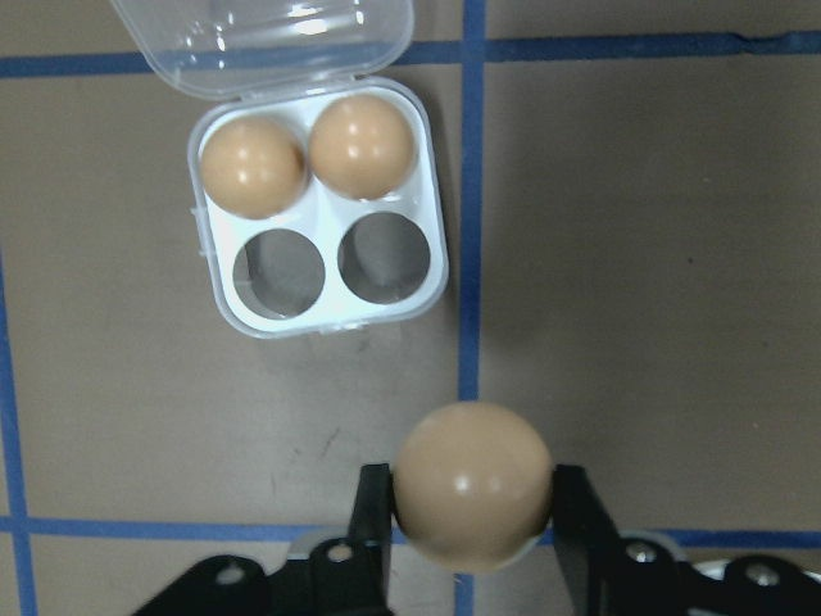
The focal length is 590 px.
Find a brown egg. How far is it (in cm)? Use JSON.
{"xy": [473, 483], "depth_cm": 13.1}
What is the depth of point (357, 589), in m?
0.10
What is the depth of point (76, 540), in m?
0.32
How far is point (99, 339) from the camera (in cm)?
29.6
